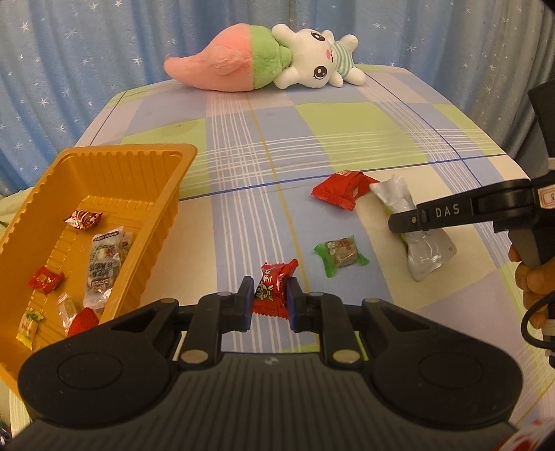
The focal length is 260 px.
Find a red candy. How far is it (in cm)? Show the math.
Location: (274, 290)
Opposite edges: (269, 316), (279, 263)
Size in the image = √((279 - 269)² + (316 - 263)²) = 54 px
Actual size ≈ 3.3 cm
Distance from the camera = focal length × actual size / size in the image = 260 × 3.3 / 54 = 15.9 cm
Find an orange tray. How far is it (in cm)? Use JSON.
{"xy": [104, 167], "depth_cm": 25.8}
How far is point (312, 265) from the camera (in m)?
0.226
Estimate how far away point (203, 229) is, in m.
0.256
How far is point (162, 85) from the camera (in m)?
0.520
